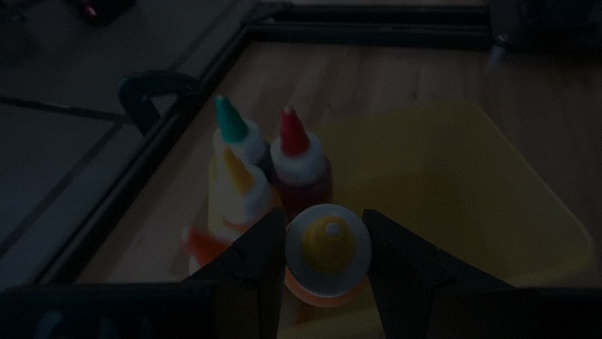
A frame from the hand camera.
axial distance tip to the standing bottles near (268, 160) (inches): 2.8
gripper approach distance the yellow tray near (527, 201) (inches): 2.6
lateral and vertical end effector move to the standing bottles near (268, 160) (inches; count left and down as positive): (1.2, -0.1)
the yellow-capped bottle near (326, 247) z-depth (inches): 3.4
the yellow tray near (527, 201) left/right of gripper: right
